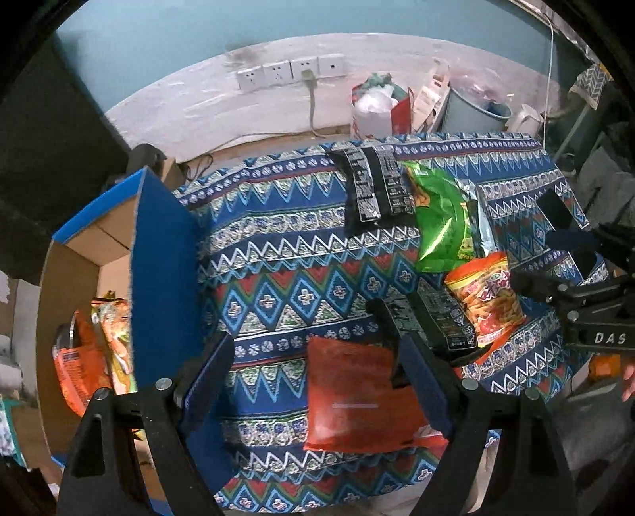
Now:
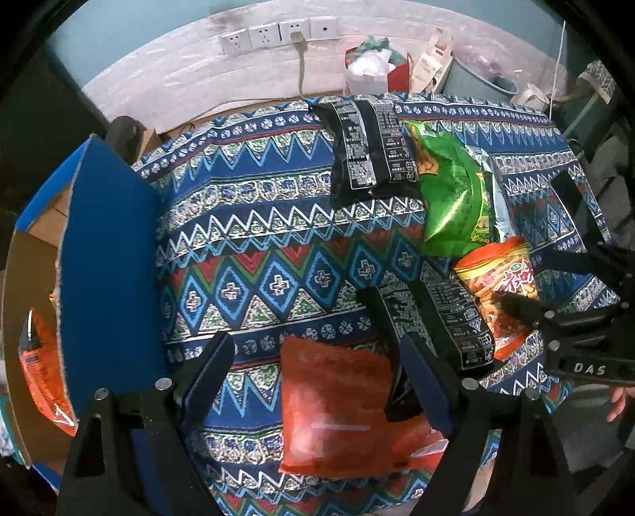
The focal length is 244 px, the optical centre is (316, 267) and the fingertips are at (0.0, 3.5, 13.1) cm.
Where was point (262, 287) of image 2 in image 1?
[292, 298]
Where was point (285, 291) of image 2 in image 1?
[311, 301]
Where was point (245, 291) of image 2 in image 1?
[278, 302]
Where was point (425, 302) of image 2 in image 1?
[419, 307]
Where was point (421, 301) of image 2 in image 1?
[416, 306]
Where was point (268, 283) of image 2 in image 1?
[297, 296]
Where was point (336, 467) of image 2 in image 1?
[353, 445]
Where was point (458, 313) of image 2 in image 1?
[445, 313]
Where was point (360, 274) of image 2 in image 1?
[369, 288]
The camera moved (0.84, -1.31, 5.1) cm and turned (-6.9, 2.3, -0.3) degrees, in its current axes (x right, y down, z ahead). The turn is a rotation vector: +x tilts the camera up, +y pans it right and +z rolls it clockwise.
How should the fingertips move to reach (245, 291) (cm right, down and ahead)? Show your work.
Match in image 1: (278, 302)
Lens distortion: too large to triangulate
Estimated depth ≈ 17.4 cm
Right of the camera ≈ -5.2 cm
Down from the camera ≈ 1.8 cm
Offset = (right, down, depth) - fingertips = (-5.2, 1.8, 17.4) - (0.0, 3.5, 13.1) = (-5.2, -1.7, 4.3) cm
Would the fingertips close on that exact spot? no
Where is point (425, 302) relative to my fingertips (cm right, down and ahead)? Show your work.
Match in image 1: (419, 307)
Lens distortion: small
Without the rotation = (419, 307) rotated by (6.9, -2.3, 0.3) degrees = (406, 277)
Shift in y = 277 - 302 = -25 px
Pixels from centre = 277 - 267 = 10 px
Depth = (focal length * move down - pixels from centre * move ahead) / shift = (244 * (-1.31) - 10 * 5.1) / (-25) = (-319.64 - 51) / (-25) = -370.64 / (-25) = 14.8 cm
Right of the camera ≈ 7.2 cm
Down from the camera ≈ 2.3 cm
Offset = (right, down, depth) - fingertips = (7.2, 2.3, 14.8) - (0.0, 3.5, 13.1) = (7.2, -1.2, 1.7) cm
Would the fingertips close on that exact spot? no
